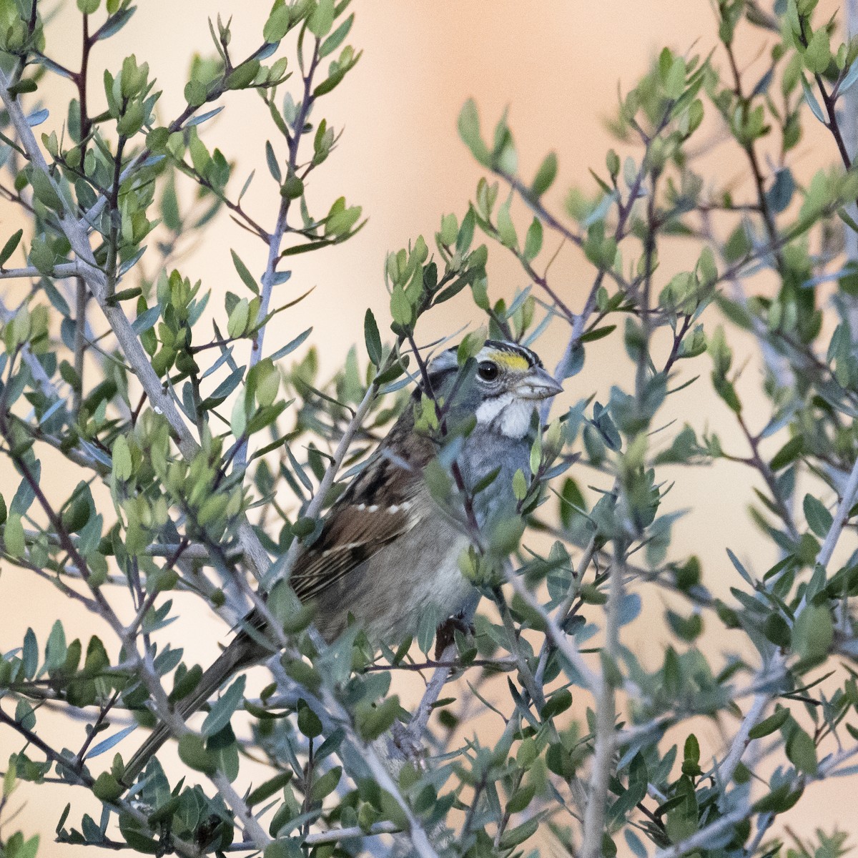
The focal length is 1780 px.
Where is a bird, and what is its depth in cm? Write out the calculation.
Pixel: (403, 518)
Endpoints: (132, 782), (540, 360)
Span in the image = sqrt((540 - 132)**2 + (782 - 360)**2) = 587 px
Actual span ~ 14.8 cm
Depth = focal length * actual span / span in the image = 1780 * 14.8 / 587 = 44.9 cm
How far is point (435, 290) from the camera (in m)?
0.30
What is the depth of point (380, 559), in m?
0.45
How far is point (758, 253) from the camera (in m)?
0.26
